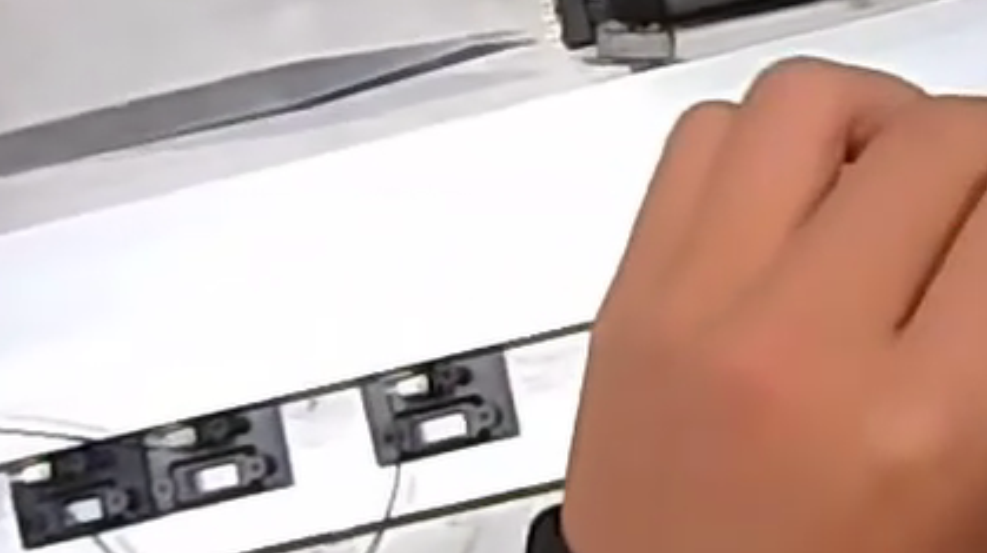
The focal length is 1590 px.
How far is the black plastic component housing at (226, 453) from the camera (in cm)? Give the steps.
Opposite edges: (148, 471), (286, 441)
True size ≈ 2.9 cm
Size in the image = √((286 - 148)² + (471 - 441)²) = 141 px
Distance from the camera = focal length × true size / size in the image = 1590 × 2.9 / 141 = 32.7 cm
